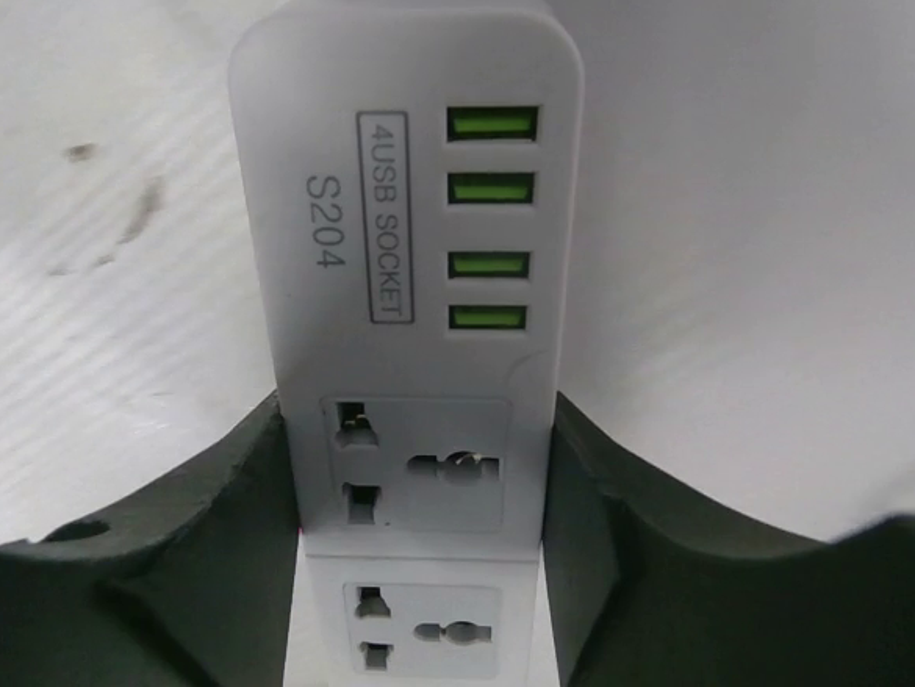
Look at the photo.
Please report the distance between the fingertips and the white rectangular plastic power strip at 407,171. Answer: roughly 6.5 cm
